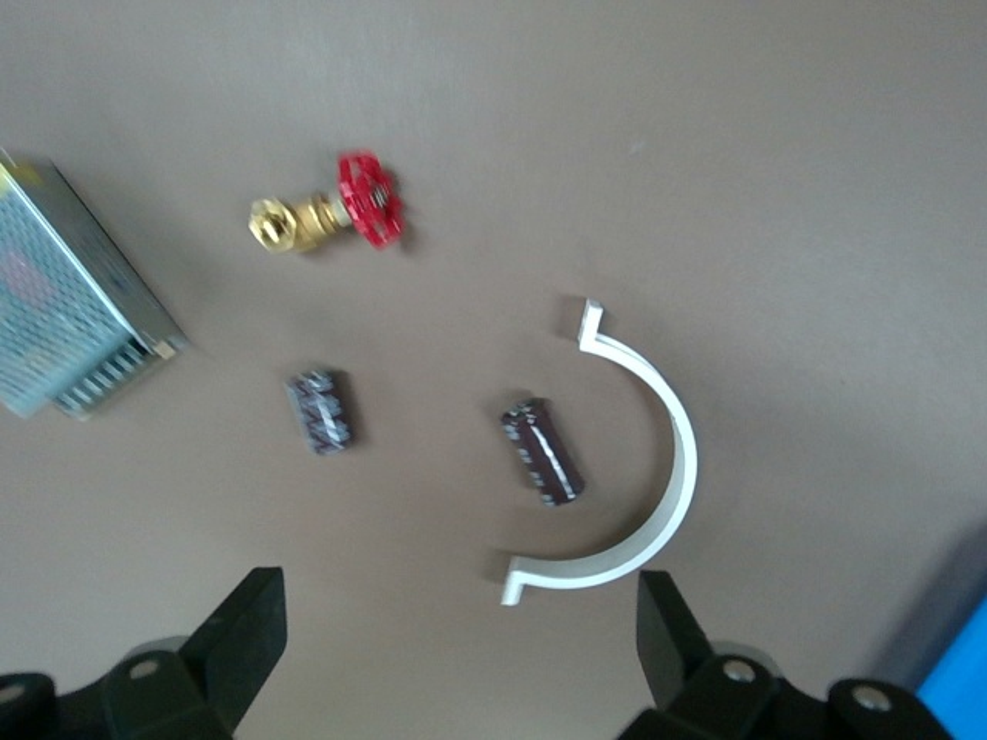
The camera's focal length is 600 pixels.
**Question:** What gripper opening do I need for the electrolytic capacitor @ (529, 427)?
**Answer:** About 2.5 cm

**Question:** How long is the electrolytic capacitor @ (529, 427) at its longest point?
**Answer:** About 6.5 cm

**Question:** What's the range from the camera to the electrolytic capacitor @ (529, 427)?
**Answer:** About 35.3 cm

